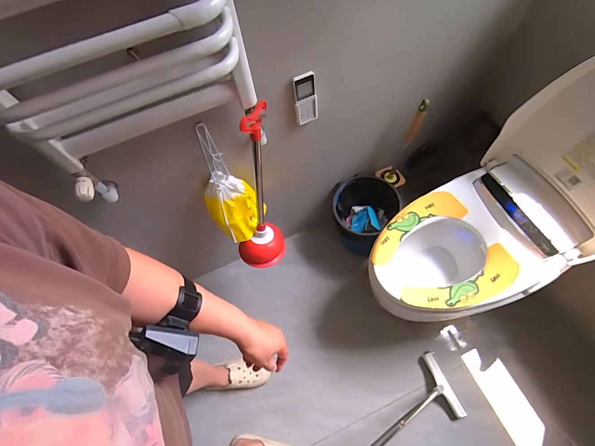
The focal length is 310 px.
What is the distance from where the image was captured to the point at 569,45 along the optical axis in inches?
35.14

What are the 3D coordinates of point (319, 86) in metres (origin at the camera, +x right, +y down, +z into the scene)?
(0.060, -0.368, 0.846)

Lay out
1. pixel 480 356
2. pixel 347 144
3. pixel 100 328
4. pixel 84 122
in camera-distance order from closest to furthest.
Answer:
pixel 100 328 < pixel 84 122 < pixel 347 144 < pixel 480 356

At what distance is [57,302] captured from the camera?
20.5 cm

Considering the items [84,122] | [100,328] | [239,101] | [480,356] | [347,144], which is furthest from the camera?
[480,356]

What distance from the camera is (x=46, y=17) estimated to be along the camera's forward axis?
1.428ft

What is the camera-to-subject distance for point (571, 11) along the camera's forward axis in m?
0.835

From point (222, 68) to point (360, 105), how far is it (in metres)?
0.542

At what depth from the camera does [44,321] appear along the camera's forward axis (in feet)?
0.612

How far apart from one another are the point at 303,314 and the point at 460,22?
1104mm

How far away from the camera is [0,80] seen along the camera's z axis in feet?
1.280

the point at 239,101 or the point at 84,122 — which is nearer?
the point at 84,122

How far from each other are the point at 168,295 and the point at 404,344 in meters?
1.059

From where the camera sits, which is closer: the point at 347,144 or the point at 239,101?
the point at 239,101

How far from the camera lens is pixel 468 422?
3.584 ft

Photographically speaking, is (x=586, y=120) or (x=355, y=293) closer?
(x=586, y=120)

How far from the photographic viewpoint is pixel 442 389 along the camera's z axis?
3.549 feet

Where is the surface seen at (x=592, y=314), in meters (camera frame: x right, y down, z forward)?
(1.014, 0.313, 1.075)

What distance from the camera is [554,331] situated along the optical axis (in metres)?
1.132

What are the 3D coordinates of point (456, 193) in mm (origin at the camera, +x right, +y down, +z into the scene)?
(513, -96, 1013)

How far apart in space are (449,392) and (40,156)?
1345 mm

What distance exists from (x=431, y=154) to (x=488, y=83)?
12.15 inches

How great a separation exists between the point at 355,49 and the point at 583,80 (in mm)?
543
